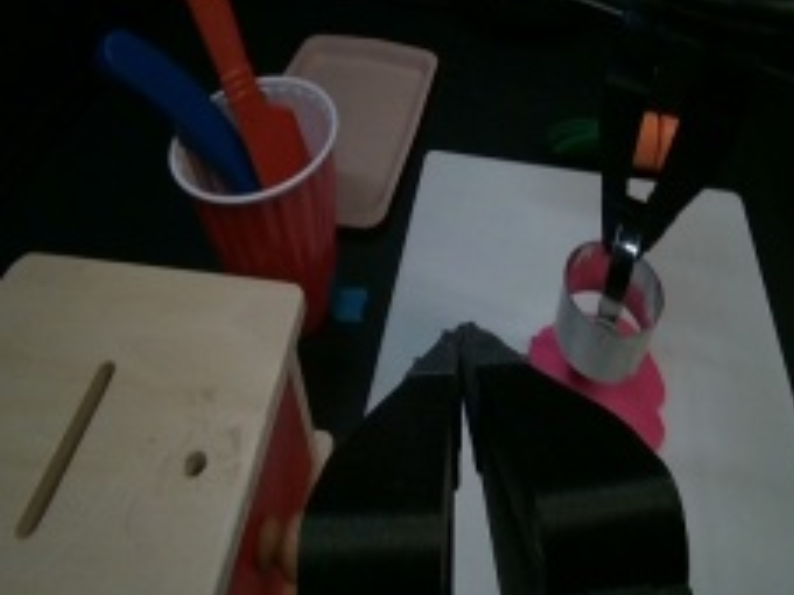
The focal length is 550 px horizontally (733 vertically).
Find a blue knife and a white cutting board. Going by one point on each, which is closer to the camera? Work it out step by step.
Blue knife: pixel (124, 54), depth ≈ 27.9 cm
White cutting board: pixel (491, 243), depth ≈ 42.0 cm
Depths: 27.9 < 42.0
Answer: blue knife
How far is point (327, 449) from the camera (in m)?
0.320
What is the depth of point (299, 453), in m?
0.286
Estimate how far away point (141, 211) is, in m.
0.448
